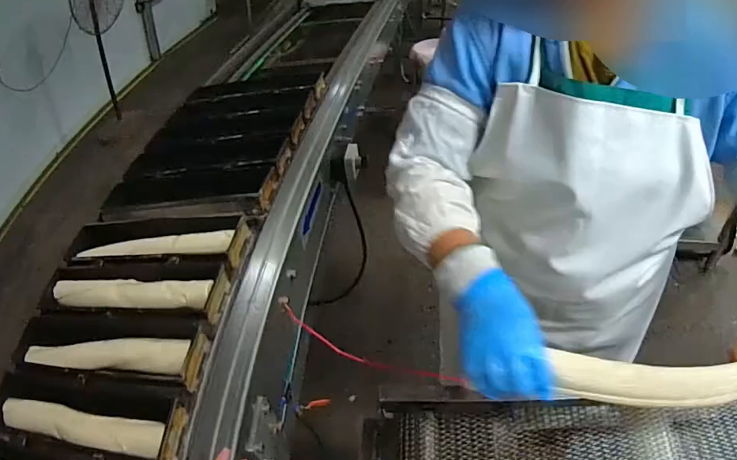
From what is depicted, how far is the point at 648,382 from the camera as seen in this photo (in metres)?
0.416

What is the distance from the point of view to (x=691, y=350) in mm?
1435

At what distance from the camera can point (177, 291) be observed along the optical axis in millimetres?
693

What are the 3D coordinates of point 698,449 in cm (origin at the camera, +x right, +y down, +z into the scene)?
(42.5, 29.0, 48.5)

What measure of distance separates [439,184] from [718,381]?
0.392 m

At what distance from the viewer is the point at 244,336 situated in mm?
677

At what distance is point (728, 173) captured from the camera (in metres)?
0.522

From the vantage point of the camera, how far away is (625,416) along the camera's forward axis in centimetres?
54.5

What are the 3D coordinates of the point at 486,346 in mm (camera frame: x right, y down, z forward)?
(111, 112, 447)

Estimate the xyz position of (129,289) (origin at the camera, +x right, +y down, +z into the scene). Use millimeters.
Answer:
(-383, 78, 697)

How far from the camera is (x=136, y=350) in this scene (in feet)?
1.927

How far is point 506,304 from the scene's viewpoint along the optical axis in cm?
47.3

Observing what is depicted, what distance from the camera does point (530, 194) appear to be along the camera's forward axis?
22.55 inches
